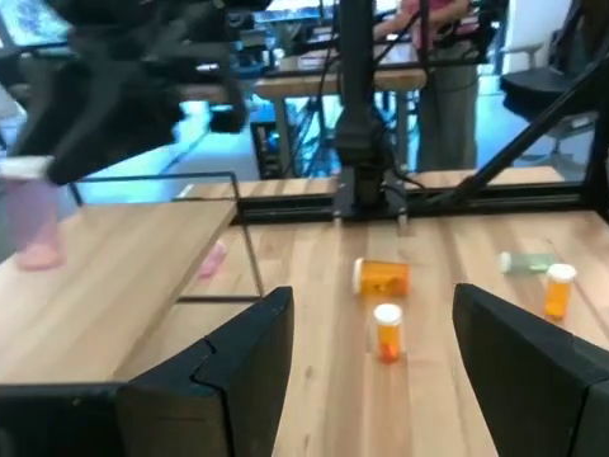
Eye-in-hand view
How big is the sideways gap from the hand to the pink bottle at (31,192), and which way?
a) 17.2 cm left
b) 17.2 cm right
a
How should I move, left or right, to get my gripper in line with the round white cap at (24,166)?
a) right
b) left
b
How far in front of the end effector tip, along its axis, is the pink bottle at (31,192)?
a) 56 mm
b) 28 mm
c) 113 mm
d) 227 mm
c
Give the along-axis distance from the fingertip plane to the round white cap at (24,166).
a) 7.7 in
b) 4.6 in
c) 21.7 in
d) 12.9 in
b
